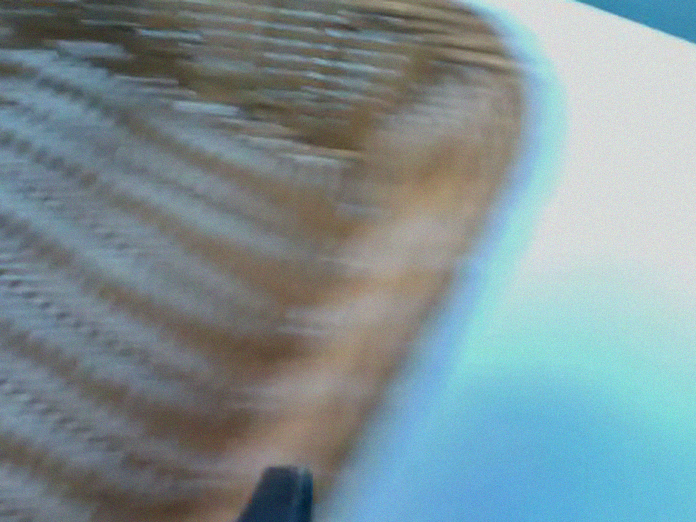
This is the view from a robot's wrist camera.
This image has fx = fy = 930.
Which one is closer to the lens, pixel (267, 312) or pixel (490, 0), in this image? pixel (267, 312)
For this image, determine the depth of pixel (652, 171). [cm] 42.4
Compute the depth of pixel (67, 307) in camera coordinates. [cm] 38.8
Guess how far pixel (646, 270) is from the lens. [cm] 40.5
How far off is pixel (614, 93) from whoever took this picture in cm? 44.2
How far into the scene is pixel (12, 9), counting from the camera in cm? 44.2
